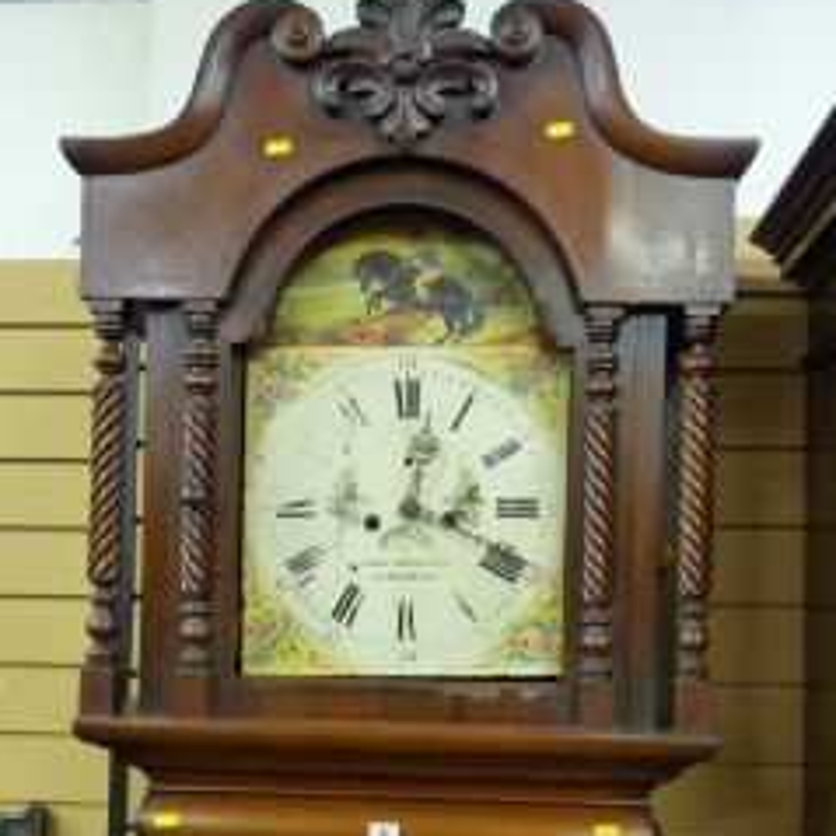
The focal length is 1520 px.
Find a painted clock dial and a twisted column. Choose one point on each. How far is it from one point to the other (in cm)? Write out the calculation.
Painted clock dial: pixel (404, 466), depth ≈ 165.3 cm
Twisted column: pixel (599, 519), depth ≈ 158.7 cm
Gap across the image ≈ 21.4 cm
Depth gap = 165.3 - 158.7 = 6.6 cm
Total distance = √(gap across the image² + depth gap²) = √(21.4² + 6.6²) = 22.4 cm
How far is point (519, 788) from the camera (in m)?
1.618
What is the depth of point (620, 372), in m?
1.604
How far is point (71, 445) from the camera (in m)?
2.124
